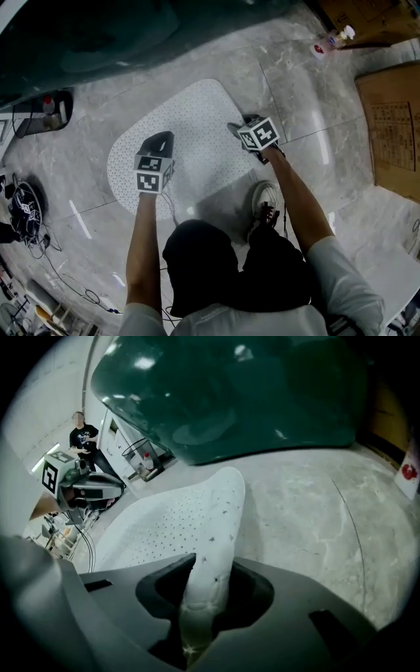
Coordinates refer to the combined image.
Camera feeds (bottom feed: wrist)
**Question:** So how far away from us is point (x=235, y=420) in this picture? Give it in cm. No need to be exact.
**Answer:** 21 cm

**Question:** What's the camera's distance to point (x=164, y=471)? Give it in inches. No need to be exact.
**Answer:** 24 in

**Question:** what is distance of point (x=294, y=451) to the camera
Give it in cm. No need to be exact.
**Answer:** 22 cm

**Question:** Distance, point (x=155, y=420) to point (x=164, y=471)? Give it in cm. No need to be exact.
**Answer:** 42 cm

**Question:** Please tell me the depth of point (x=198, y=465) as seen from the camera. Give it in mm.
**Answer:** 412 mm

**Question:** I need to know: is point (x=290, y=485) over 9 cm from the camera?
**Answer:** Yes

